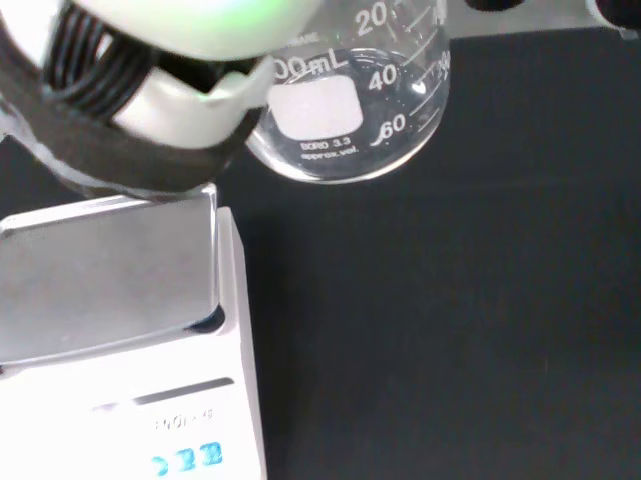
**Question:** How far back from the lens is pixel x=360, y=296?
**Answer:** 19.2 in

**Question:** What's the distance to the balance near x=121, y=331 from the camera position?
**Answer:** 16.6 in

